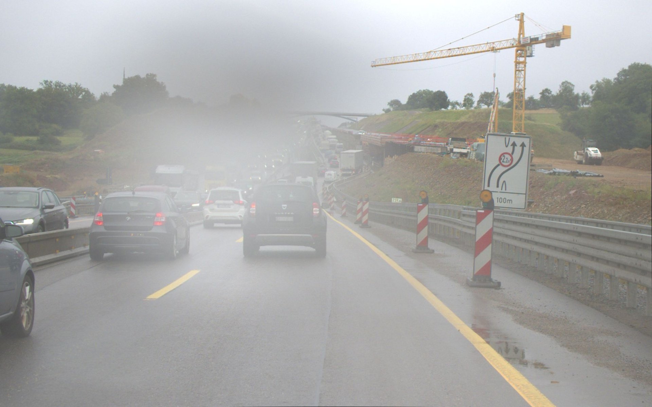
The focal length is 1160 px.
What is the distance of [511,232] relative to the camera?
58.9ft

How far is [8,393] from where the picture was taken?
323 inches

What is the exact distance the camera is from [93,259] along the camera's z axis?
2277cm

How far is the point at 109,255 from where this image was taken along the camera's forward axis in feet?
75.9

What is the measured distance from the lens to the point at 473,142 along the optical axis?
1807 centimetres

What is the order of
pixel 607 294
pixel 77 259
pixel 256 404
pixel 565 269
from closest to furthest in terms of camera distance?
pixel 256 404 < pixel 607 294 < pixel 565 269 < pixel 77 259

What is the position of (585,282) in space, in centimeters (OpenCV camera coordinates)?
(434, 136, 1931)

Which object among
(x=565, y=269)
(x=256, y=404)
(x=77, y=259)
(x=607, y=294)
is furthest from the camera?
(x=77, y=259)

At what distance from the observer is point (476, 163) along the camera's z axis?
1806cm

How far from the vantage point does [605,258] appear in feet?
56.3

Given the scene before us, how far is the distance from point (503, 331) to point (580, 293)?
1302 millimetres

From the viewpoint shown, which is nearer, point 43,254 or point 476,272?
point 476,272

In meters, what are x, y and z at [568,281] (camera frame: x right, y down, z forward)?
(4.11, 1.37, 19.52)

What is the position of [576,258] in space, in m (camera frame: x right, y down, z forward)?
(3.89, 0.90, 17.90)

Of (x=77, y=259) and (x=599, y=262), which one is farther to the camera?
(x=77, y=259)

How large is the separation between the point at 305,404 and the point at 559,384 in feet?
34.0

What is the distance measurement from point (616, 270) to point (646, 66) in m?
15.7

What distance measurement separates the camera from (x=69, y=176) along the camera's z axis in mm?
22668

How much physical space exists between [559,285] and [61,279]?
782 centimetres

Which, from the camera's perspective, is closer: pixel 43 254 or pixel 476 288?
pixel 476 288

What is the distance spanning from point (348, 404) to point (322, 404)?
6.9 inches

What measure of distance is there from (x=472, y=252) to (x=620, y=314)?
3.68 meters

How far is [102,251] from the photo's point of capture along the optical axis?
73.7 ft
